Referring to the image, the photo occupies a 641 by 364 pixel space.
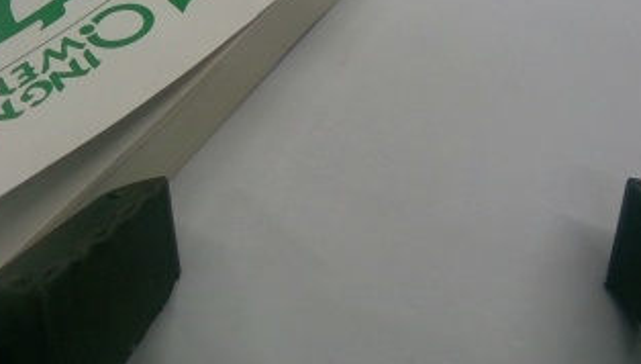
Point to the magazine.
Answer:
(74, 88)

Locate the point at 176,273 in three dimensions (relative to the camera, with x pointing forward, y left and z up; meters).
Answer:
(0.089, 0.028, -0.018)

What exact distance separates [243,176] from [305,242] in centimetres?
2.3

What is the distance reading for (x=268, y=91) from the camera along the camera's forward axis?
0.401ft

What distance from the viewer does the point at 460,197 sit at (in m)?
0.105

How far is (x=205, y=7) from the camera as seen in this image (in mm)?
112

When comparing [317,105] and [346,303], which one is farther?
[317,105]

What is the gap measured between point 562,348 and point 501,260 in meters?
0.021

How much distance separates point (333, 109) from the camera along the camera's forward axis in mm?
118

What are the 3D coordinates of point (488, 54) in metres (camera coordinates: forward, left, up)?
(0.119, -0.047, 0.036)

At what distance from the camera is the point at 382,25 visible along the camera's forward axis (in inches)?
5.06

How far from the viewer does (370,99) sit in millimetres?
118

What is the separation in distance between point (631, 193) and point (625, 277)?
0.016m

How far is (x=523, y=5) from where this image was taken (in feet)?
0.414

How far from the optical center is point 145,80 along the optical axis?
10.3 cm

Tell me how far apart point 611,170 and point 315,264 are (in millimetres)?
75

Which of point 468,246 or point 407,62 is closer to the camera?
point 468,246
